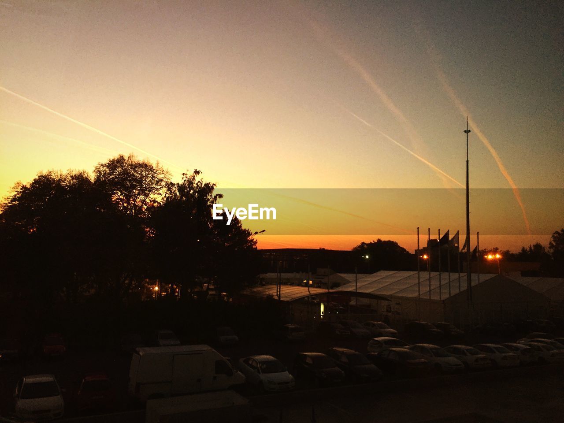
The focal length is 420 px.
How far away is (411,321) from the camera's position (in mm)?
39750

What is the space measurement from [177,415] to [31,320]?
16.9m

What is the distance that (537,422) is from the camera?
1483 centimetres

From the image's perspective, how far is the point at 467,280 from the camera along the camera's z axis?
3938 centimetres

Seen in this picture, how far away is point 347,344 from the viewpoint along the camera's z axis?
32.1 metres

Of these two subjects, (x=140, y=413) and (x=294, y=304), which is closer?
(x=140, y=413)

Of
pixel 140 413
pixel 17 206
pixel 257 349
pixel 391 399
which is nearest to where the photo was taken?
pixel 140 413

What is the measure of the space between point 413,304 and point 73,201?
34.7 m

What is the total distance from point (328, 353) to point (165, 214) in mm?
24607

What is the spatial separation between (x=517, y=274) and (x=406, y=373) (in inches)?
2384

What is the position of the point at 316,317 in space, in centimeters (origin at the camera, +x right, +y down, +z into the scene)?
(337, 1046, 4147)

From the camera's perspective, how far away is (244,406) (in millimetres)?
11766

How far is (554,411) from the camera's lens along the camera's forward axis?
1616 cm

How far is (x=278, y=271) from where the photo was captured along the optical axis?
169 feet

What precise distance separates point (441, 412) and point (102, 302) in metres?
31.1

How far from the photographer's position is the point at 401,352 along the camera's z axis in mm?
21766

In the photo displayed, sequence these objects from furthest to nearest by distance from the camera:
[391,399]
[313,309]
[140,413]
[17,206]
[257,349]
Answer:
[313,309], [17,206], [257,349], [391,399], [140,413]

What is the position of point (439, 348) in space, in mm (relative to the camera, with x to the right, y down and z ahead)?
(8909, 7716, 23688)

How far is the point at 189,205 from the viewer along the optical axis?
4525cm

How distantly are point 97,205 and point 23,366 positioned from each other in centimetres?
1759

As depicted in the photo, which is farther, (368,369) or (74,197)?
(74,197)

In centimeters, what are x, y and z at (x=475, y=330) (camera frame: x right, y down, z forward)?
(1839, 1134, 3997)

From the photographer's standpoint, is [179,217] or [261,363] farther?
[179,217]
